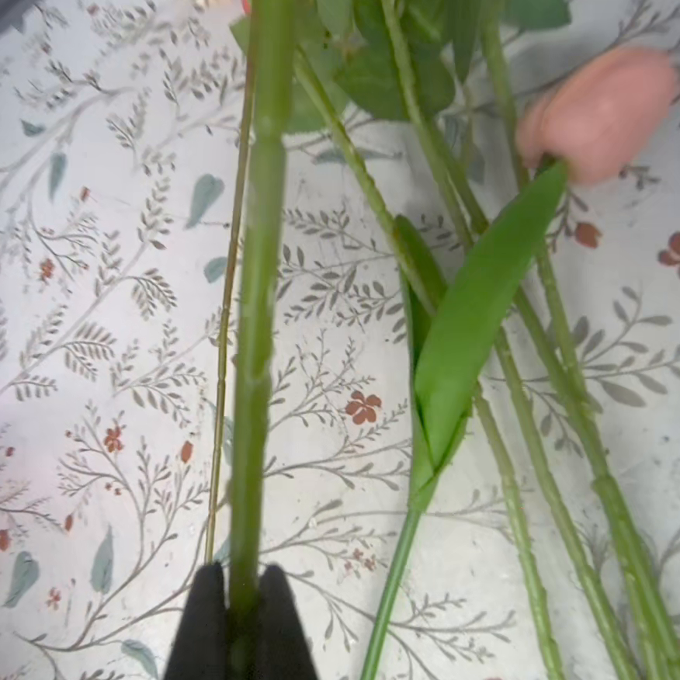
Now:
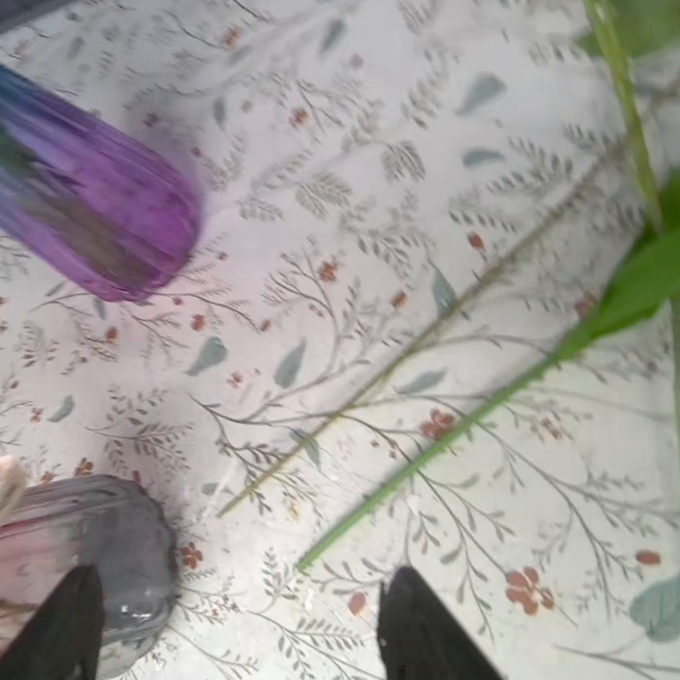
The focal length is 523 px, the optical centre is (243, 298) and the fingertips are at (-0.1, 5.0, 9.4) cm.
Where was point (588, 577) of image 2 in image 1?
out of view
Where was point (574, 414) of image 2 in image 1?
[379, 536]
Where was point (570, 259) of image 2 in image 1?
[329, 358]
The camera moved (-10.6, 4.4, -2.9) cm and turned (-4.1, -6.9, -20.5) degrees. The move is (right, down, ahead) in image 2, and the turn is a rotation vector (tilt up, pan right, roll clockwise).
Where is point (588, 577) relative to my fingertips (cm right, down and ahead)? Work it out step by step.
Same point in image 1: out of view, so can't triangulate
Depth ~ 22.6 cm
Right of the camera ~ 15.0 cm
Down from the camera ~ 11.3 cm
From the fingertips = (right, down, depth) - fingertips = (15.0, 11.3, 22.6) - (-0.1, 5.0, 9.4) = (15.1, 6.3, 13.2) cm
If I closed now, would that point be between the fingertips? no
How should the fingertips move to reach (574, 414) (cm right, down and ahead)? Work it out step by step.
Same point in image 1: (379, 536)
Lens distortion: small
Without the rotation = (379, 536) rotated by (4.1, 6.9, 20.5) degrees = (355, 542)
Disparity in x = 355 - 574 = -219 px
Pixels from centre = 355 - 243 = 112 px
Depth = (focal length * move right - pixels from centre * move ahead) / disparity = (523 * (-10.6) - 112 * (-2.9)) / (-219) = (-5543.8 - (-324.8)) / (-219) = -5219 / (-219) = 23.8 cm
Right of the camera ~ 15.1 cm
Down from the camera ~ 4.9 cm
From the fingertips = (right, down, depth) - fingertips = (15.1, 4.9, 23.8) - (-0.1, 5.0, 9.4) = (15.2, -0.1, 14.4) cm
If I closed now, would that point be between the fingertips? no
